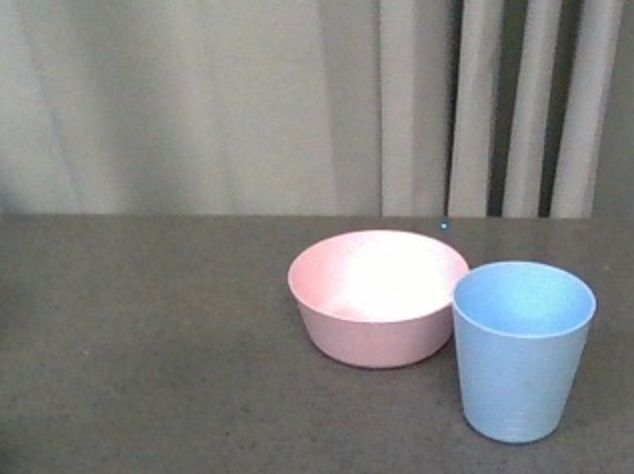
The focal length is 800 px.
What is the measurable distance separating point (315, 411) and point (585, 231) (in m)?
0.327

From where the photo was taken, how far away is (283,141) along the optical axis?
2.309 ft

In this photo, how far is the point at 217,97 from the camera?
69.6cm

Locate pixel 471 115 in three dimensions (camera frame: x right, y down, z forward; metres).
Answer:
(0.126, -0.098, 0.658)

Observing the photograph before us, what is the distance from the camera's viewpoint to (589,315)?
0.404m

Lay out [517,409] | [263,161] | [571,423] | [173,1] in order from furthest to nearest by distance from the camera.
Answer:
1. [263,161]
2. [173,1]
3. [571,423]
4. [517,409]

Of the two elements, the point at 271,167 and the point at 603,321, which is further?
the point at 271,167

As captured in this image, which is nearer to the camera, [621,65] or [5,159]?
[621,65]

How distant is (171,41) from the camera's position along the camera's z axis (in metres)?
0.682

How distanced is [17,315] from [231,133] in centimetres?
23.5

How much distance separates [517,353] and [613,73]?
328mm

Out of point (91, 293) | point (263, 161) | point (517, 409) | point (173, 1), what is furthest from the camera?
point (263, 161)

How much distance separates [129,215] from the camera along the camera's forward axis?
0.753 m

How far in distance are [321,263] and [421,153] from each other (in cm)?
16.4

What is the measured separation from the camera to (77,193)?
2.481 ft

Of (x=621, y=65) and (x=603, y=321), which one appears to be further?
(x=621, y=65)

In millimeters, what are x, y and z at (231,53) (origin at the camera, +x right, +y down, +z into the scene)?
(-68, -146, 673)

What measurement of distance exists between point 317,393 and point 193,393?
0.079m

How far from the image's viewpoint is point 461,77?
64.6 cm

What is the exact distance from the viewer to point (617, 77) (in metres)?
0.637

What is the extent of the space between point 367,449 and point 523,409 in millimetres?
91

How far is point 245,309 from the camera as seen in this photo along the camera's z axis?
59.0cm

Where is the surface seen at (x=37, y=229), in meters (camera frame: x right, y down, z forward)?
(-0.247, -0.005, 0.734)
